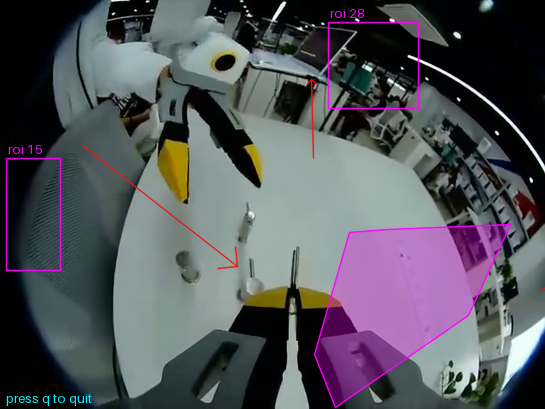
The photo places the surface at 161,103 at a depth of 0.1 metres.
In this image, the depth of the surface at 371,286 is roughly 0.3 metres.
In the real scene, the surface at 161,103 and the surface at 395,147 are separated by 3.6 metres, point to point.
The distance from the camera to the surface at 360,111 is 1.9 metres.
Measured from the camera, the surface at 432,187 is 2.8 metres away.
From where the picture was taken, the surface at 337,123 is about 2.1 metres away.
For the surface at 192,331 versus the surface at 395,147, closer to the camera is the surface at 192,331.
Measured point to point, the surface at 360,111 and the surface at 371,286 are 2.3 metres apart.
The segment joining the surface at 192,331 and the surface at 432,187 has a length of 4.2 metres.
